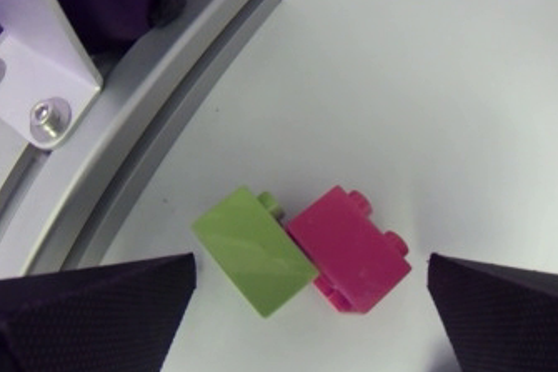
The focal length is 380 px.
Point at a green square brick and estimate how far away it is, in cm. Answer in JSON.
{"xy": [255, 252], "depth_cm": 9.4}
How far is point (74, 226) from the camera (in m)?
0.09
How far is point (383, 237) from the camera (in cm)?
10.0
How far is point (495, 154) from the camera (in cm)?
15.1
